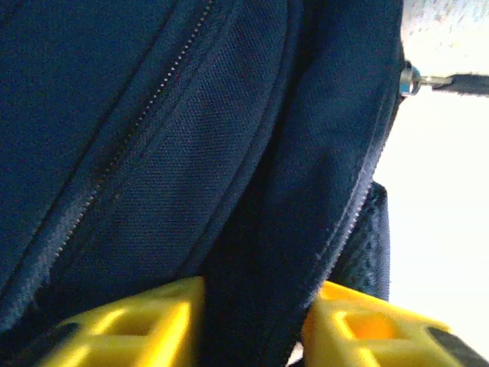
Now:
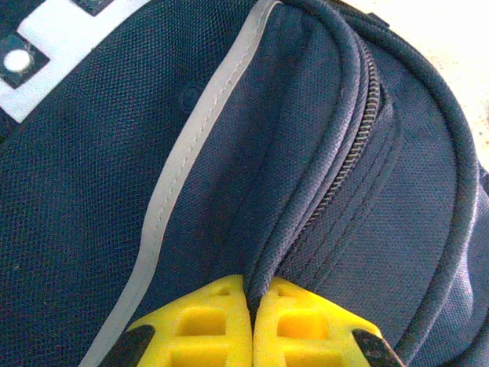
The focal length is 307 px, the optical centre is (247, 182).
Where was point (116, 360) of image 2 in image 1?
on the gripper
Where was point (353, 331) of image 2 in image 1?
on the gripper
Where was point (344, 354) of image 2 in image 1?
on the gripper
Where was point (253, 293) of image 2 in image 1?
on the gripper
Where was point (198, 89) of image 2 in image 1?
out of view
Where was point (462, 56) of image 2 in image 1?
out of view
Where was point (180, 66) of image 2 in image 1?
out of view
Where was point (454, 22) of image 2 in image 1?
out of view
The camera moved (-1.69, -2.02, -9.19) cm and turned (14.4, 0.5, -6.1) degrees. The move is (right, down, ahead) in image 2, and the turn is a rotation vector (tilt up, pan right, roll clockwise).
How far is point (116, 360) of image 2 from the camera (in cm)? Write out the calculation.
Same point in image 1: it moves with the camera, so can't triangulate
Depth by eye ≈ 5.3 cm
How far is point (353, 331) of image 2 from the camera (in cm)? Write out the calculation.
Same point in image 1: it moves with the camera, so can't triangulate
Depth by eye ≈ 6.2 cm
